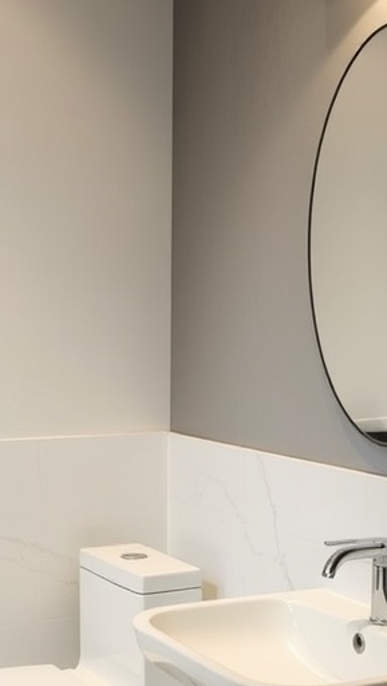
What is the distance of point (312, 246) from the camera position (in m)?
2.49

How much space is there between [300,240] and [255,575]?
0.73 metres

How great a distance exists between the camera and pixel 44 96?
3018 mm

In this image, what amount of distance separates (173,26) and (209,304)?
723 mm

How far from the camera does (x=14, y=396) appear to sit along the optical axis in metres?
2.99

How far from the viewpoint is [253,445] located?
108 inches

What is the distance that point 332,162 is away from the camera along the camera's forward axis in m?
2.42

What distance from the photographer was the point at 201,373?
9.89ft

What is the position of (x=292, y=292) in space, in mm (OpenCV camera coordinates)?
(205, -105, 2607)

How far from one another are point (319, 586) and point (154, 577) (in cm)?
44

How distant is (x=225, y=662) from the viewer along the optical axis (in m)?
2.22

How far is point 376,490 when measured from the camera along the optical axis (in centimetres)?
225

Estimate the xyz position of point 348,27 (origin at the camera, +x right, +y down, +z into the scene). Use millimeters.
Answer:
(292, -591, 2397)

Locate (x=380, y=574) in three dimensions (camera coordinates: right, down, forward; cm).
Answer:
(32, 40, 213)

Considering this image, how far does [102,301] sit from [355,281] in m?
0.92

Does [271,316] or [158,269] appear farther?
[158,269]

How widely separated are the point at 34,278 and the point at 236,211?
0.52 metres

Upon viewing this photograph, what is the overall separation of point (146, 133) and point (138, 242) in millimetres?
270

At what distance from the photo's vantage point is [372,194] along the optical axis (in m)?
2.29
